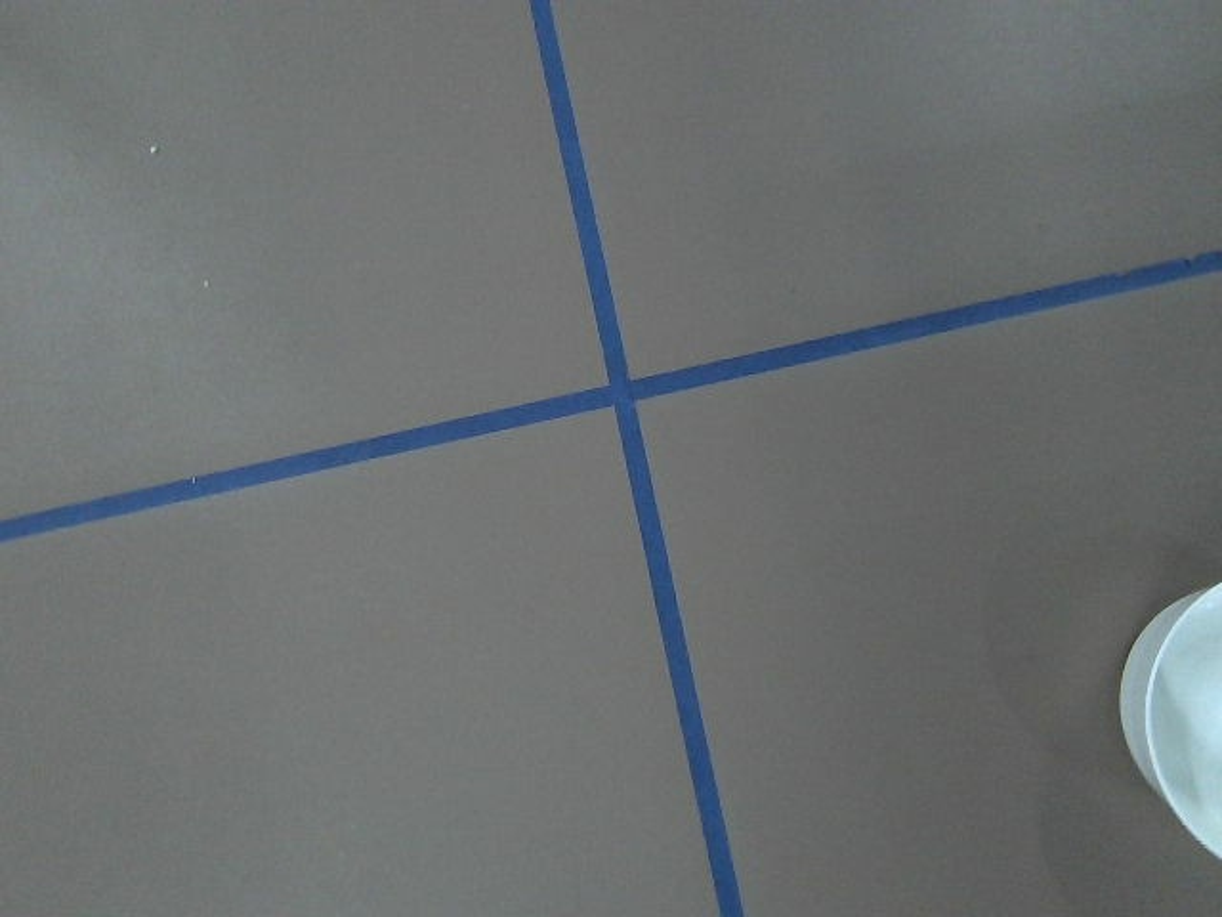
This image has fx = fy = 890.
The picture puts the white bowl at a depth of 37.9 centimeters.
